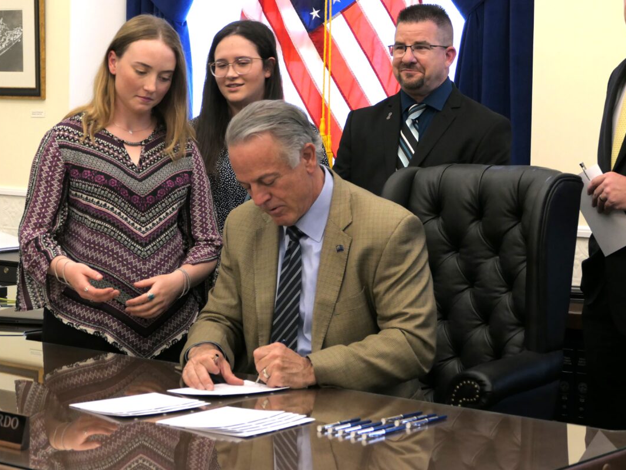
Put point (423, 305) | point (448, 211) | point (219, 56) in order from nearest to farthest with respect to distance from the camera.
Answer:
point (423, 305) < point (448, 211) < point (219, 56)

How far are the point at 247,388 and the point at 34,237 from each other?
2.76ft

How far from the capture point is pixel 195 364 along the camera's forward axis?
2.12m

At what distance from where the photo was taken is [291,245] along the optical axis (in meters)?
2.37

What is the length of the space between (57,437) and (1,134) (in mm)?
5052

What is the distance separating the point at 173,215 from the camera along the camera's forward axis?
257 cm

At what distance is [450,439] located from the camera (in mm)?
1642

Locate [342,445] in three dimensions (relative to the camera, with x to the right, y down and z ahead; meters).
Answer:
(0.05, 0.39, 1.60)

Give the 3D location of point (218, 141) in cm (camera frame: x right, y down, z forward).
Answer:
(-35, -34, 318)

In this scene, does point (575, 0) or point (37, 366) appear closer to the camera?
point (37, 366)

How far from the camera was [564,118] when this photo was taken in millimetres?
4307

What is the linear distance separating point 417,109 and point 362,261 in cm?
127

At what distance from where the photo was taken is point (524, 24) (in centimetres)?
451

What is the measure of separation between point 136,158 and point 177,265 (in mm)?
341

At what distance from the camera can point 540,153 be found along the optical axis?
4.40m

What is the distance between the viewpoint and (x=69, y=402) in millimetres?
1903

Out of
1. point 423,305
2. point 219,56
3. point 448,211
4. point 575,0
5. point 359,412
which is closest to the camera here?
point 359,412

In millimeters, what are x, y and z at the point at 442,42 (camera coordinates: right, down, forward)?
(509, -754, 3410)

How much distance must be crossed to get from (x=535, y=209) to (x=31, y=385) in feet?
4.63

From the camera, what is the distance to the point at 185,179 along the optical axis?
8.57ft

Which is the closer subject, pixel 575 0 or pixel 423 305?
pixel 423 305

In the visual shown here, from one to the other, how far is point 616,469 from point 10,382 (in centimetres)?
138

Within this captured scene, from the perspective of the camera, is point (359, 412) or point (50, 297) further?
point (50, 297)
